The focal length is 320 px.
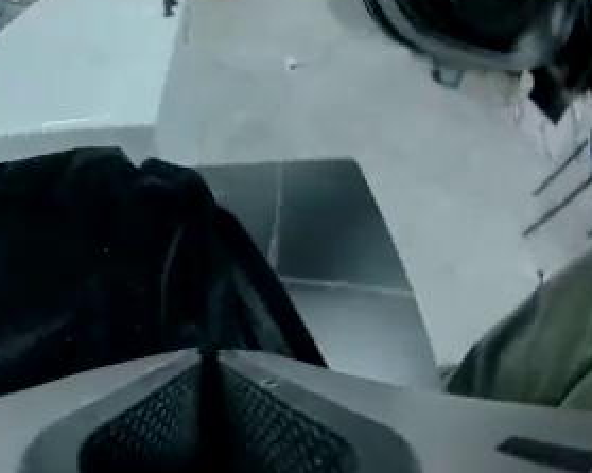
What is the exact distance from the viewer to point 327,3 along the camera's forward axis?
2788 millimetres

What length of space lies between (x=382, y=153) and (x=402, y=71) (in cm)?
97.7

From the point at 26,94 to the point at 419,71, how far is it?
2.422m

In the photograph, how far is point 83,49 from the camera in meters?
0.670

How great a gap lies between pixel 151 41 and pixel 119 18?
0.942 feet

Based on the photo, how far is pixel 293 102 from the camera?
1733 mm

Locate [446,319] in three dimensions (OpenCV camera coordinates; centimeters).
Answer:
(56.0, 30.7, 118.8)

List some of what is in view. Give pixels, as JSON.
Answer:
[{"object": "cloth bag", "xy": [24, 281]}]

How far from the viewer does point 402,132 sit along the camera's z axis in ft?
5.674

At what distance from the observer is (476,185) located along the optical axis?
160.1 centimetres

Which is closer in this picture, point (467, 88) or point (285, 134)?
point (285, 134)

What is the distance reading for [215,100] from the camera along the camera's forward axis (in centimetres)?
164.6

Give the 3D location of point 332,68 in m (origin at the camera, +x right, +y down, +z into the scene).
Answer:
(0.282, -1.110, 2.017)

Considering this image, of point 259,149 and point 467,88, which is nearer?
point 259,149

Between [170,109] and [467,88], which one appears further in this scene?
[467,88]

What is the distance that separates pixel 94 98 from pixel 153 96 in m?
0.136

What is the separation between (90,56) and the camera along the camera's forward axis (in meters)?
0.651

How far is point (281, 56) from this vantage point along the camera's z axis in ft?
6.672
